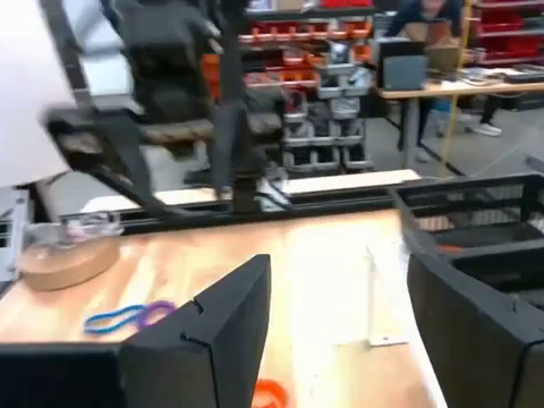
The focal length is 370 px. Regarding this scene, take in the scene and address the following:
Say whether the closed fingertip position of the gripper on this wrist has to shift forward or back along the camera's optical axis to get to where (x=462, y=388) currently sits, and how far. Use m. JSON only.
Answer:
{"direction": "back", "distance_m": 0.035}

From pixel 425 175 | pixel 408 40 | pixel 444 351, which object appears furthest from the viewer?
pixel 425 175

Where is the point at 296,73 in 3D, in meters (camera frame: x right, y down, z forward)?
(0.150, -0.777, 2.166)

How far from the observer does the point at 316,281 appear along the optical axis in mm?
525

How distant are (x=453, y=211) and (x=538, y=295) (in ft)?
0.377

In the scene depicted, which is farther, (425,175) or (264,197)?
(425,175)

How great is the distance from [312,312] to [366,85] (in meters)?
1.937

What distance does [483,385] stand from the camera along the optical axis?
0.216 feet

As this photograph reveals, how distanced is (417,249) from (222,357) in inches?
10.52

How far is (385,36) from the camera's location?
2.105 meters

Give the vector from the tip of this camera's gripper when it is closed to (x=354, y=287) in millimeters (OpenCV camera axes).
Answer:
(96, 97, 395)

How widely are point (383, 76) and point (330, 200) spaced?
1.637 meters

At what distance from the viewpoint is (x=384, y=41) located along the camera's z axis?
6.566ft

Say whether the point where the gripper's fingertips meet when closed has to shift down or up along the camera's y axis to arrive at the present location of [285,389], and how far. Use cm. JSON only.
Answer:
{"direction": "down", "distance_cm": 17.2}

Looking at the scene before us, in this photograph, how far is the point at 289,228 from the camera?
2.196 feet

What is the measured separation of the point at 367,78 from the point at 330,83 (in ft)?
0.735

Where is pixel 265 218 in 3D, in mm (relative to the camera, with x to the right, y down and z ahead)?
(-10, 27, 697)

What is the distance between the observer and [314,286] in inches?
20.28

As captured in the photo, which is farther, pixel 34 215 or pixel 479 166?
pixel 479 166

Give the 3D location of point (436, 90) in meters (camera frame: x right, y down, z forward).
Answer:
(0.959, -0.662, 2.042)

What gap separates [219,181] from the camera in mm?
267

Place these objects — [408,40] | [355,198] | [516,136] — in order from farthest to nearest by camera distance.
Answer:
[516,136]
[408,40]
[355,198]

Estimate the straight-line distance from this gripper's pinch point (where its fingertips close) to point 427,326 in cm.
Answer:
3.0

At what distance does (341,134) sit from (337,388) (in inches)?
80.96

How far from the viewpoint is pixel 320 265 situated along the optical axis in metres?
0.557

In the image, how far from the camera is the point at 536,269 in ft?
0.776

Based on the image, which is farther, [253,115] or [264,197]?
[264,197]
